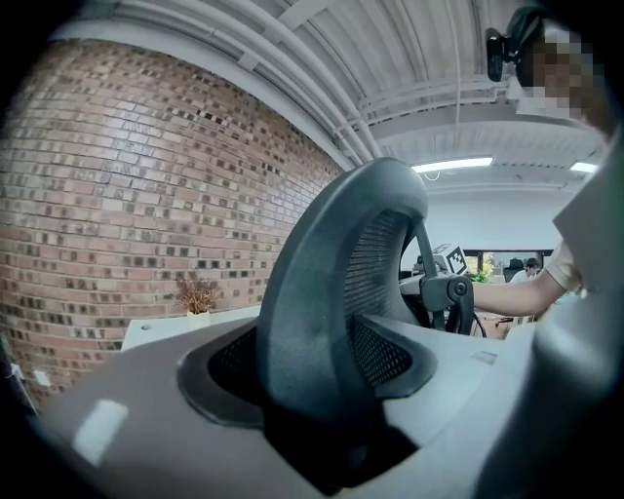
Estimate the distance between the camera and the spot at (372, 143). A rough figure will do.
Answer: roughly 153 cm
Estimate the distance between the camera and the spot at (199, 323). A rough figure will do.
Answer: roughly 52 cm
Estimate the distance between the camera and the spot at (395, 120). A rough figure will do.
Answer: roughly 144 cm
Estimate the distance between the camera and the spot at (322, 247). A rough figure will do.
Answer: roughly 7 cm
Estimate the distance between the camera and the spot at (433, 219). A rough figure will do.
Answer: roughly 254 cm
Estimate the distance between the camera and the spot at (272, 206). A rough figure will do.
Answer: roughly 105 cm
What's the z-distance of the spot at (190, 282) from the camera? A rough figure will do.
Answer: roughly 64 cm
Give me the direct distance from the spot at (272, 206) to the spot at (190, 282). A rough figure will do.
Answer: roughly 73 cm
